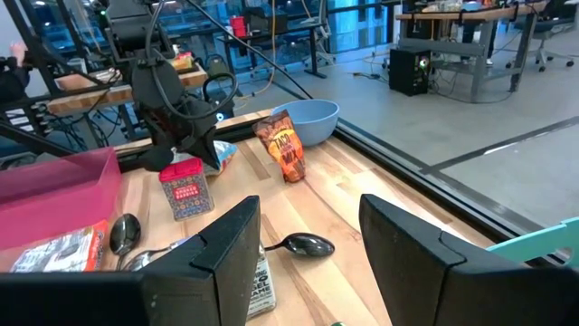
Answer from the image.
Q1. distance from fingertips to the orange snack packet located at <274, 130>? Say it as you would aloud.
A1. Four hundred eight millimetres

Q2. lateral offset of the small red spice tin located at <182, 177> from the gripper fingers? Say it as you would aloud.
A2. Left: one hundred seventy millimetres

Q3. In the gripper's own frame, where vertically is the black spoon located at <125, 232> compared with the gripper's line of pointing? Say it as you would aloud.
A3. Down: one hundred ninety-two millimetres

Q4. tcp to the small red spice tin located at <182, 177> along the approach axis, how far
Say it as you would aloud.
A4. Three hundred nine millimetres

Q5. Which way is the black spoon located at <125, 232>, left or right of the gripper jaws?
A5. Left

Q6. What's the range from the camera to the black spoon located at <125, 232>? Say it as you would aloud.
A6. Four hundred twenty-five millimetres

